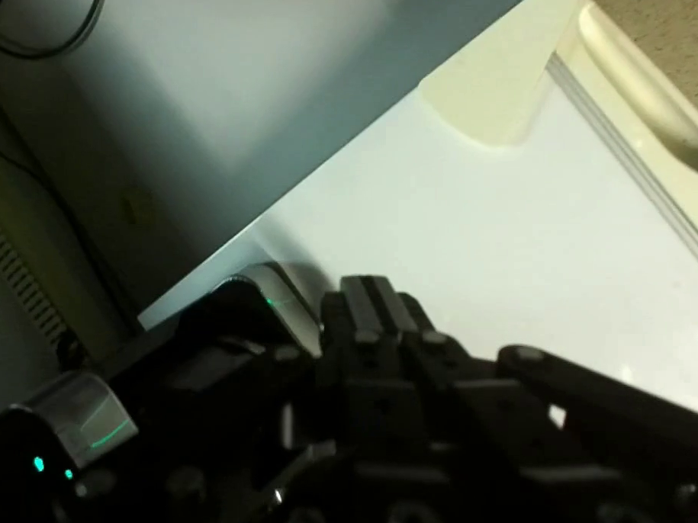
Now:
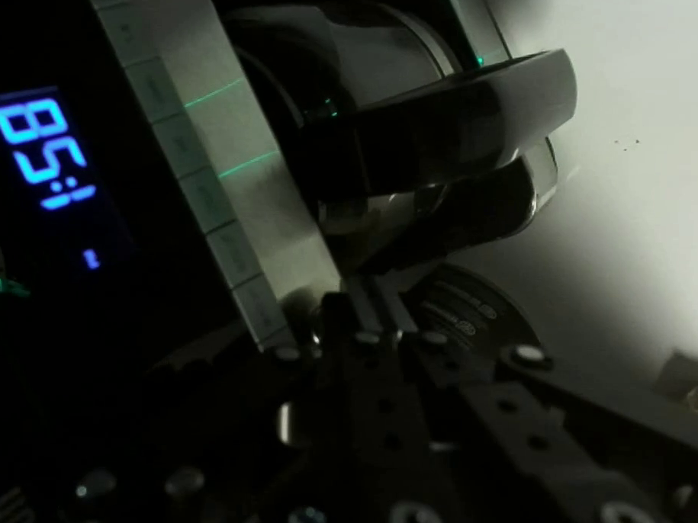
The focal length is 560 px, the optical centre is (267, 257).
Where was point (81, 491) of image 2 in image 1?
on the gripper
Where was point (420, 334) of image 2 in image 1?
on the gripper
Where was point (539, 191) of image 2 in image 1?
hidden
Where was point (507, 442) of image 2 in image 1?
on the gripper
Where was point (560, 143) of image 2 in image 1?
hidden
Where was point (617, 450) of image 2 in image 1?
on the gripper
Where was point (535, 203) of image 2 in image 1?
hidden
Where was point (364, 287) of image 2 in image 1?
on the gripper
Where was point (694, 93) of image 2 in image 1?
hidden
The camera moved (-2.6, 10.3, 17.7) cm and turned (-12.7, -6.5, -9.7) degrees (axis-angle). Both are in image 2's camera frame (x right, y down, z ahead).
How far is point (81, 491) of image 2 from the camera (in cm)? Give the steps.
Same point in image 1: it moves with the camera, so can't triangulate
Depth ~ 8.3 cm
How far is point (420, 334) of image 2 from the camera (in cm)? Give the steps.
Same point in image 1: it moves with the camera, so can't triangulate
Depth ~ 13.4 cm
